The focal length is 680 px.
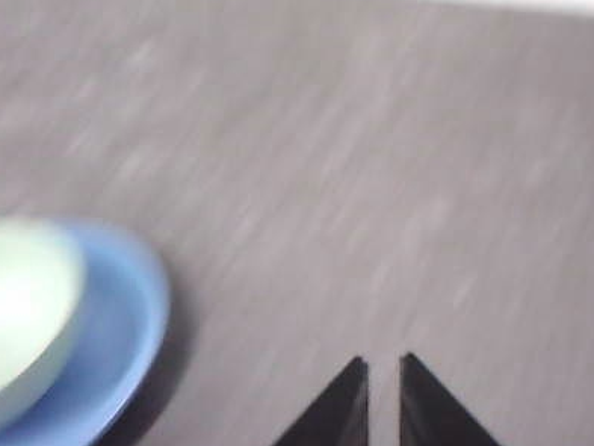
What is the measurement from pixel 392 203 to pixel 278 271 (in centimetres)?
10.4

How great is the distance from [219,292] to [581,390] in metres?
0.23

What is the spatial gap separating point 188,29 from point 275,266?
367 millimetres

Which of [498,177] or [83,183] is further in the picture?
[83,183]

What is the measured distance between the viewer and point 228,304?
0.45m

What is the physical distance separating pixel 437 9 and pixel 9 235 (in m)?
0.49

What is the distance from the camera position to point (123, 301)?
0.45m

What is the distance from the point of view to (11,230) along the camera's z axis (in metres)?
0.44

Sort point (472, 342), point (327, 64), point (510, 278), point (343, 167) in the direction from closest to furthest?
point (472, 342)
point (510, 278)
point (343, 167)
point (327, 64)

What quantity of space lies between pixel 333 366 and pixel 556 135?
289 mm

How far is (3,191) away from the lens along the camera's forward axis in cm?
57.0

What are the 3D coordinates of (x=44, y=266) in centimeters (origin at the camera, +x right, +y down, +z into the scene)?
(-15.2, 2.7, 43.9)

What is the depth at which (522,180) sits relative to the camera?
1.685 feet

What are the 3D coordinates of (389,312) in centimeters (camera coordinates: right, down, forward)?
(5.9, 5.8, 43.5)

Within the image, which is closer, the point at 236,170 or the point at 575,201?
the point at 575,201

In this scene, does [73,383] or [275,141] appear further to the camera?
[275,141]

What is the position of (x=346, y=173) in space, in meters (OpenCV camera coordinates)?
(0.040, -0.040, 0.543)

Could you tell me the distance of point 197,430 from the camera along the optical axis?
1.277 feet

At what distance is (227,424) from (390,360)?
100 mm

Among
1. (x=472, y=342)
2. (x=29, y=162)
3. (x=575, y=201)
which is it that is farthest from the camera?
(x=29, y=162)

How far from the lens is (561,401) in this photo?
37.4 centimetres

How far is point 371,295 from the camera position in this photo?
0.45 metres

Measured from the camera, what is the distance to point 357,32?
703 millimetres
